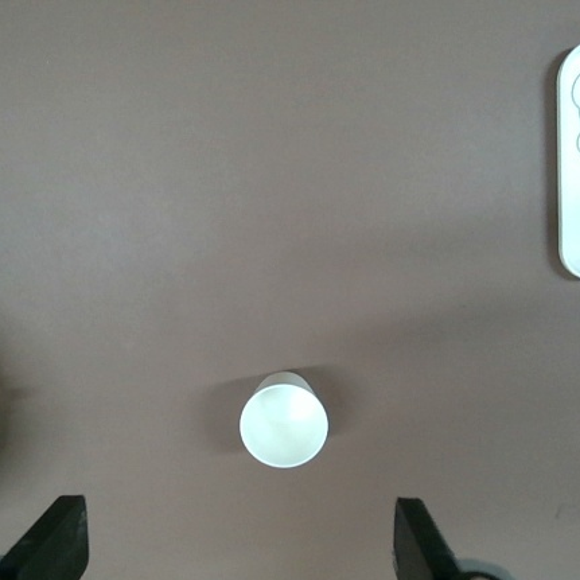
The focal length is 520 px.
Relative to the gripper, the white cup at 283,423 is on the right.
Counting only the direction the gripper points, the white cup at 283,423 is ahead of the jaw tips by 12 in.
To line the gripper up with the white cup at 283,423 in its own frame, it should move 1 in right and 2 in down.
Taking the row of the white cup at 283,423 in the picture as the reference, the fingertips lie below it.
